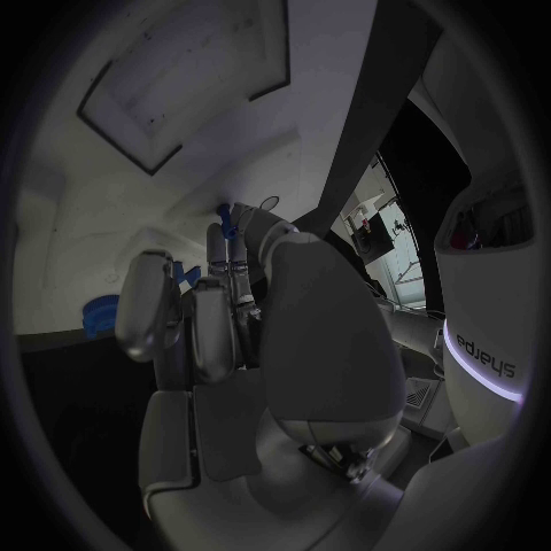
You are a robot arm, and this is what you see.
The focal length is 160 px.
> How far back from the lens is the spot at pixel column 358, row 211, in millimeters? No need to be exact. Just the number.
1389
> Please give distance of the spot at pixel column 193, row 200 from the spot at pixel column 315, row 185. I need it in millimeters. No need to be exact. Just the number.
140
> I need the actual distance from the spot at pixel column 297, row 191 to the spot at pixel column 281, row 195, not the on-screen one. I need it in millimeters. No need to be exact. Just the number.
23
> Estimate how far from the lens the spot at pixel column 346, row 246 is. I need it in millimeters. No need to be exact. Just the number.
1445
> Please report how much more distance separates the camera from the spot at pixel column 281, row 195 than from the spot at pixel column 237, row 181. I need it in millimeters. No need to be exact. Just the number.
51
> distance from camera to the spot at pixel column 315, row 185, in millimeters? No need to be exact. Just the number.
172
